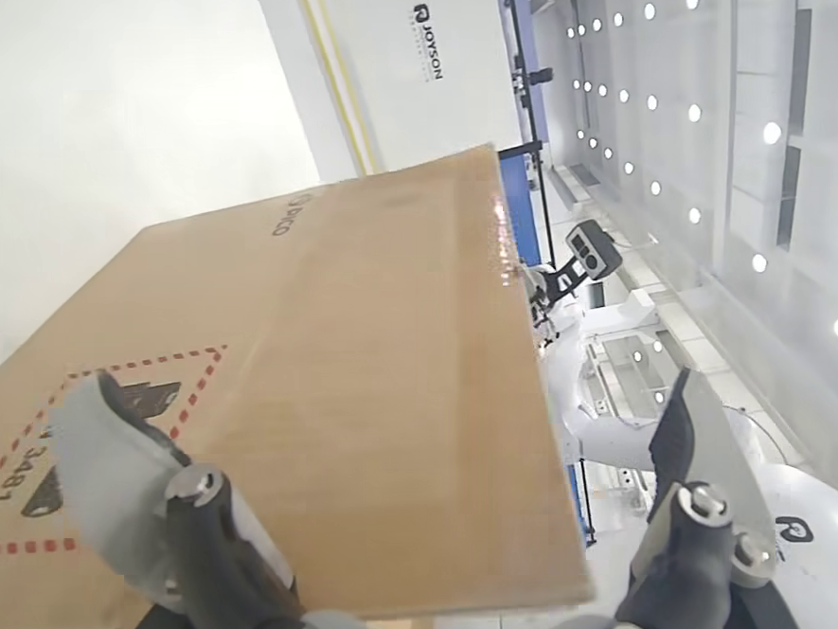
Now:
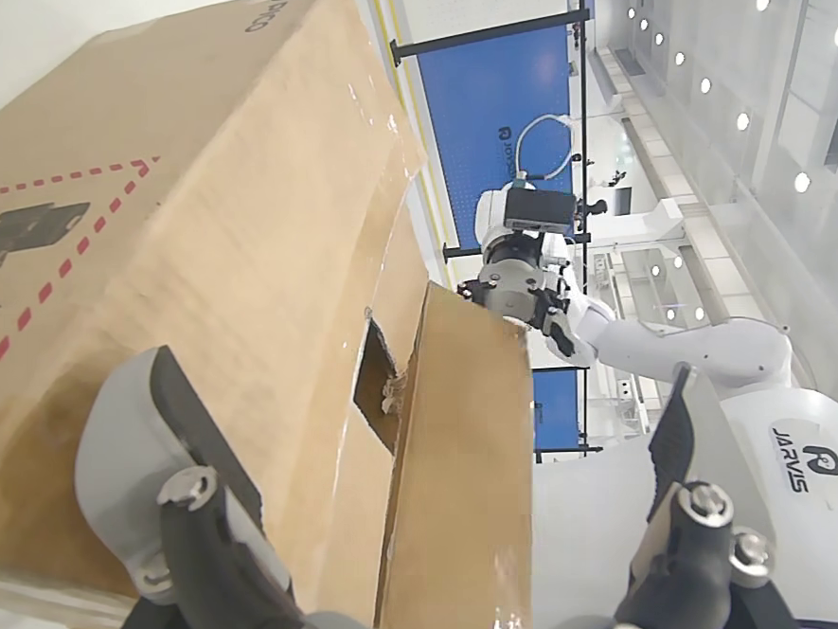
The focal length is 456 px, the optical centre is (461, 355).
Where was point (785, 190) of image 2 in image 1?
[745, 272]
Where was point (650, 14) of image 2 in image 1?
[598, 134]
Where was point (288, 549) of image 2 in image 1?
out of view
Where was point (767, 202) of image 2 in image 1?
[731, 283]
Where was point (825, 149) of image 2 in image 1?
[774, 231]
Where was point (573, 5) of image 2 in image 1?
[527, 137]
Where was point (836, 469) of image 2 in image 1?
[807, 536]
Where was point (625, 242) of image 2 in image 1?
[604, 332]
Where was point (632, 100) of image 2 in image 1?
[592, 207]
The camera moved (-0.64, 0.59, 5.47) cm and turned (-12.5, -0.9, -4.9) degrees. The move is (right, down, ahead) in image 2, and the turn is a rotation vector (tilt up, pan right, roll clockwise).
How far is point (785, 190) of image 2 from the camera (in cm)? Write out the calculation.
In image 1: (745, 272)
Lens distortion: too large to triangulate
Depth by eye ≈ 513.0 cm
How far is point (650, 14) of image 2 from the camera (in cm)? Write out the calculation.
In image 1: (598, 134)
Lens distortion: too large to triangulate
Depth by eye ≈ 637.2 cm
